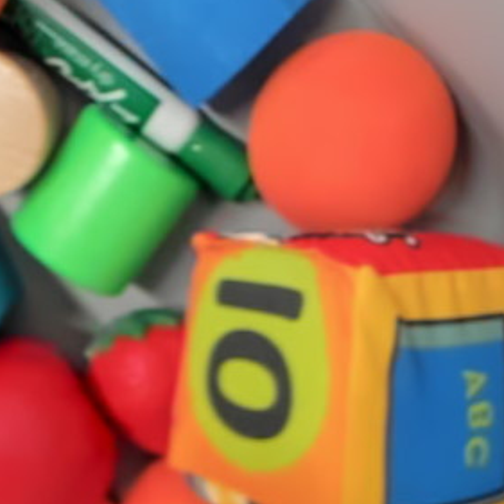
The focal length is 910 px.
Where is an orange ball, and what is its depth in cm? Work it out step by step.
Pixel: (352, 122)
Edge pixels: (252, 130), (456, 130)
Size in the image = 456 - 252 = 204 px
Physical size ≈ 5.8 cm
Depth = focal length · physical size / size in the image = 910 · 5.8 / 204 = 25.9 cm
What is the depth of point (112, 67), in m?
0.28
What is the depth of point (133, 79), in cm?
28.3
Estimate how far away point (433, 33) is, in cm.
25.4
